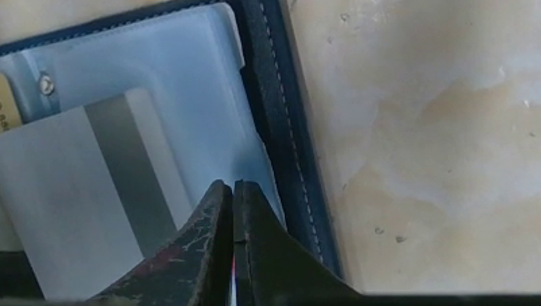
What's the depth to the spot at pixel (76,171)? Roughly 17.5 cm.
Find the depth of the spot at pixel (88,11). Depth: 16.5 cm.
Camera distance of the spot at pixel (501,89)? Maybe 13.2 cm.
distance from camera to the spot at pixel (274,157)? About 15.8 cm.
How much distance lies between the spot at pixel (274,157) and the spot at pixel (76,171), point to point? Somewhere around 6.2 cm.
